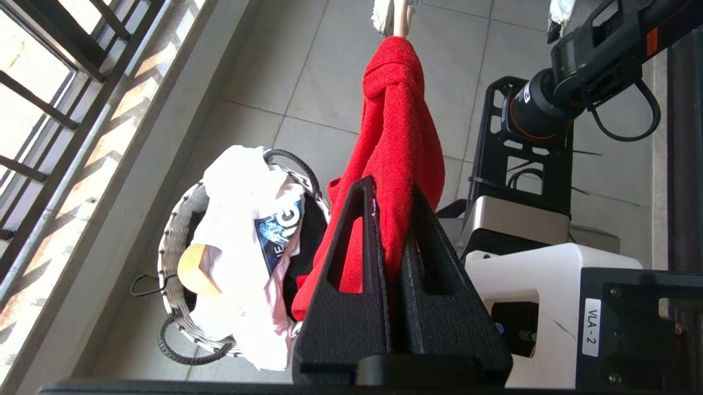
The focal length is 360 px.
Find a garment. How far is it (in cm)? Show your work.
Position in the image: (250, 226)
Opposite edges: (237, 342), (255, 148)
Size in pixels = √((255 − 237)² + (342 − 148)²) = 195 px
True size ≈ 39.3 cm
Depth = focal length × true size / size in pixels = 360 × 39.3 / 195 = 72.6 cm
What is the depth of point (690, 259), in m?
1.018
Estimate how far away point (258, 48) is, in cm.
132.8
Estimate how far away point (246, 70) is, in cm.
129.5
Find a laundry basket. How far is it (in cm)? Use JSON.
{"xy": [191, 204], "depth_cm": 77.4}
